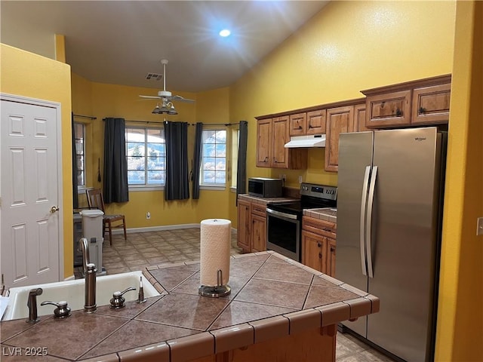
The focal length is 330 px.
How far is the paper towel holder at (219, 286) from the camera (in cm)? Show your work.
Edges: (198, 294), (223, 281)
Actual size: about 12.0 cm
Size in pixels = sqrt((223 - 198)^2 + (294 - 281)^2) = 28 px
Depth = focal length * actual size / size in pixels = 330 * 12.0 / 28 = 141.4 cm
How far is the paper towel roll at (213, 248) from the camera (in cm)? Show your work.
Edges: (215, 218), (214, 286)
Actual size: about 29.0 cm
Size in pixels = sqrt((215 - 214)^2 + (286 - 218)^2) = 68 px
Depth = focal length * actual size / size in pixels = 330 * 29.0 / 68 = 140.7 cm
